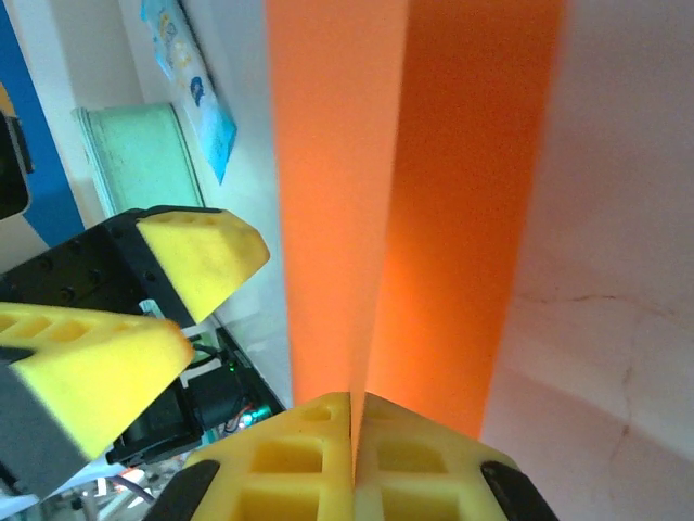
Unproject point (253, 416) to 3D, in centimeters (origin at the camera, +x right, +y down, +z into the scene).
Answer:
(-10.5, 17.9, 48.9)

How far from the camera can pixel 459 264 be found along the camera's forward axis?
12.9cm

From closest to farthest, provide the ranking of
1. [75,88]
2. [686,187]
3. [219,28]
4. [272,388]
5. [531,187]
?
[686,187], [531,187], [219,28], [272,388], [75,88]

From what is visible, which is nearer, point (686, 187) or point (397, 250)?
point (686, 187)

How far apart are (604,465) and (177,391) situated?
434 mm

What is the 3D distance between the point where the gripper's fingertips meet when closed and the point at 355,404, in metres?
0.013

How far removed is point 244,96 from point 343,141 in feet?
0.416

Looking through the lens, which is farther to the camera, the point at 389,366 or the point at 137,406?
the point at 389,366

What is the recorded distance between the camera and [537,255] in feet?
0.368

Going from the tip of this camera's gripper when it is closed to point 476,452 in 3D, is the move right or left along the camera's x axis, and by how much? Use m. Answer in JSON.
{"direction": "right", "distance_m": 0.019}

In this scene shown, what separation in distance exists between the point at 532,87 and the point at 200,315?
176 millimetres

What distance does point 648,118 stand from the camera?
81 millimetres

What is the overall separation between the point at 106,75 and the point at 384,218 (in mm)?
638

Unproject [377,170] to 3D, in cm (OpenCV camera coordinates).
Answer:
(1.1, -3.0, 14.3)

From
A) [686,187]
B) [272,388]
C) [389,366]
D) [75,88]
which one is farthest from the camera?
[75,88]

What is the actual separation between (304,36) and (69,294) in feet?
0.486

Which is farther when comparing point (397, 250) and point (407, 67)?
point (397, 250)

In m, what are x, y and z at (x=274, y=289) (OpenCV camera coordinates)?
(-0.053, 0.022, 0.321)

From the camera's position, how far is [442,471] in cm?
6.7

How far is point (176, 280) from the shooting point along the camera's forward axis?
20.6 centimetres

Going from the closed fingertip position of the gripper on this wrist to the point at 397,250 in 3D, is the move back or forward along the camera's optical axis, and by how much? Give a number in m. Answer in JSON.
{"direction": "forward", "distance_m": 0.048}

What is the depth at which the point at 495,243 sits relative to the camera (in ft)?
0.393

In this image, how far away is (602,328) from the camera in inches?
4.01

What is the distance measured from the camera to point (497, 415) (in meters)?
0.144

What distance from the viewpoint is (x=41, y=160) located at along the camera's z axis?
596 millimetres

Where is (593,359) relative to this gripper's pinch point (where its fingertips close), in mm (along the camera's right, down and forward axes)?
(61, -9, 12)

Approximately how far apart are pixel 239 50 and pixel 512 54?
7.67 inches
